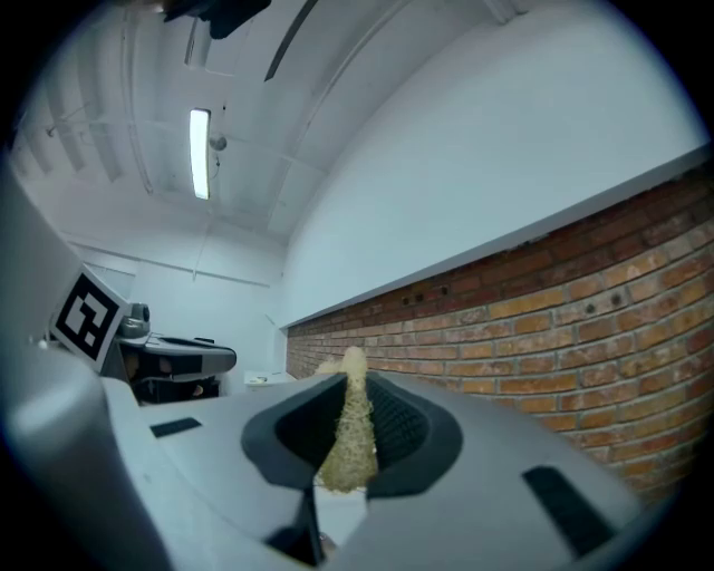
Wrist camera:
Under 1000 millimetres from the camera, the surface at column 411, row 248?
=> yes
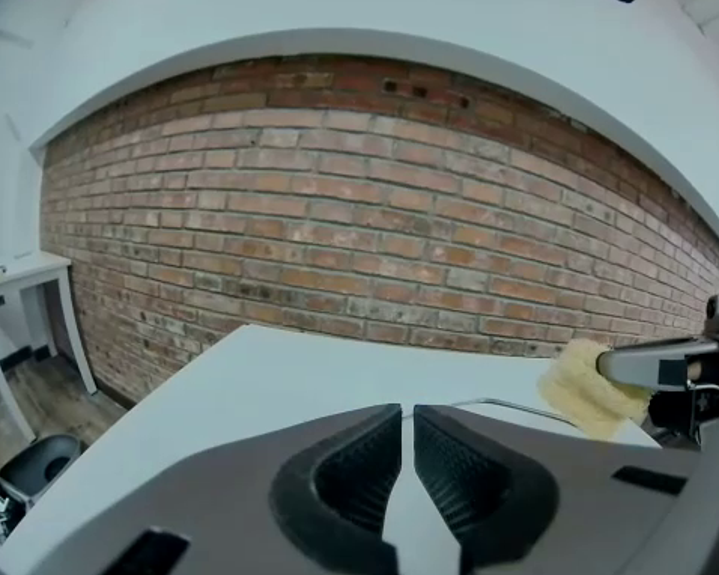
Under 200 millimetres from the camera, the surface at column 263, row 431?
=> no
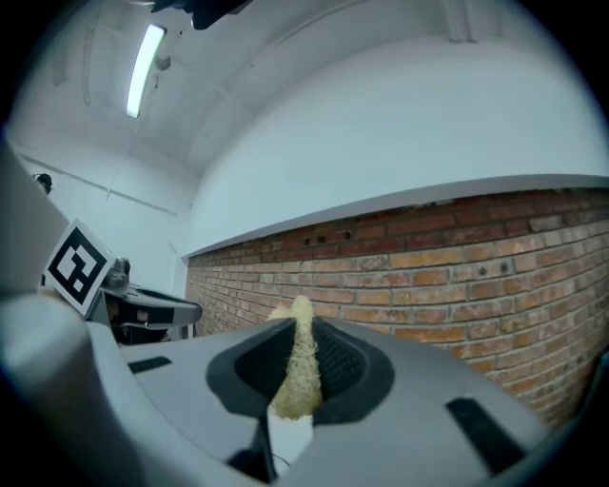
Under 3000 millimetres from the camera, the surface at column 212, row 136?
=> yes
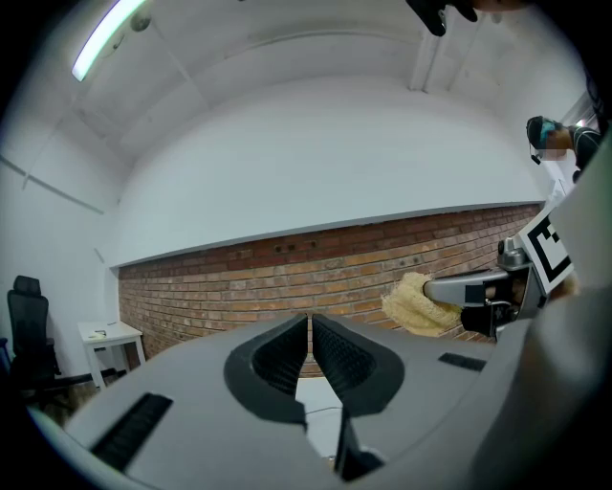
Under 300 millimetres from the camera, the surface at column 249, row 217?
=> no
